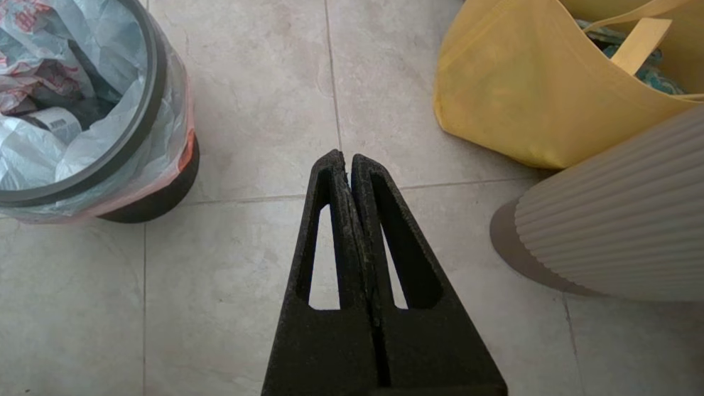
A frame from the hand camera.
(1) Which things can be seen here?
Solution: A black gripper, a lined bin with rubbish, a yellow bag, a ribbed beige object and floor tiles.
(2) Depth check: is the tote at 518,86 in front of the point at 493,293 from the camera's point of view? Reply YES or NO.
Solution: YES
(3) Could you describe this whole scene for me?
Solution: A black two-fingered gripper points out over a pale tiled floor, with its fingertips together. On the left is a dark bin lined with plastic bags and holding some rubbish, while on the right are a yellow bag with something patterned inside and a ribbed beige object with a brownish base.
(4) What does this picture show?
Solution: It shows a closed black gripper above a tiled floor, with a lined bin on one side and a yellow bag and a ribbed beige object on the other.
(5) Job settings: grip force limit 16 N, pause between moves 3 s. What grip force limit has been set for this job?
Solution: 16 N
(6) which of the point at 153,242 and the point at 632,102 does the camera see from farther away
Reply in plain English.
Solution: My answer is the point at 153,242.
